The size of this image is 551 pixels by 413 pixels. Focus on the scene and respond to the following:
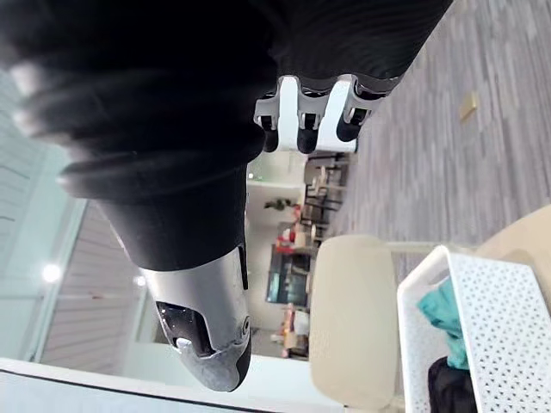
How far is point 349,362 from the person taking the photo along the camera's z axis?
56.6 centimetres

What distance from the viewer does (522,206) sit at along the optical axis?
865mm

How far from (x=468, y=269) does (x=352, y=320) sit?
0.276 metres

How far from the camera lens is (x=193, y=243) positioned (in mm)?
61

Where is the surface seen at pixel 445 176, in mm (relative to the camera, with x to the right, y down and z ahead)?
(897, -197, 1323)

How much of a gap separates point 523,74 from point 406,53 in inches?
49.37

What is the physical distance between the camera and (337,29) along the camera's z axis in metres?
0.066

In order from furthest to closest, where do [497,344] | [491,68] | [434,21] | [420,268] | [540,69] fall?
[491,68]
[540,69]
[420,268]
[497,344]
[434,21]

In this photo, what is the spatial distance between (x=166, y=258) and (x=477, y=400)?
0.451 metres

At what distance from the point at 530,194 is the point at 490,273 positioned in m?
0.684

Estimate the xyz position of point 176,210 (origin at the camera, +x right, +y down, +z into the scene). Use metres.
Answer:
(-0.020, -0.001, 0.056)

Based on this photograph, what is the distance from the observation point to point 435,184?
4.631 feet

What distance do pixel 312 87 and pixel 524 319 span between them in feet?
1.543

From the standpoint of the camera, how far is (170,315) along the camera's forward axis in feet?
0.227

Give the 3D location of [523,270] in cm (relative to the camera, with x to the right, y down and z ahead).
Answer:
(39.6, 8.6, 40.1)

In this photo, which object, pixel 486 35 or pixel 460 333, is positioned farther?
pixel 486 35

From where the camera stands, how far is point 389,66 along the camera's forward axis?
0.291ft

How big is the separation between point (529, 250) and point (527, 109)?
2.623ft

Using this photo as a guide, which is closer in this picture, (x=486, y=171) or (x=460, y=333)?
(x=460, y=333)

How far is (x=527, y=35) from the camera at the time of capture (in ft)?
2.874

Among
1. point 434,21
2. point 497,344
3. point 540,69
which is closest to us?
point 434,21

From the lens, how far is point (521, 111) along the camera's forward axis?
897mm

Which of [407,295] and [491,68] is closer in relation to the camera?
[407,295]
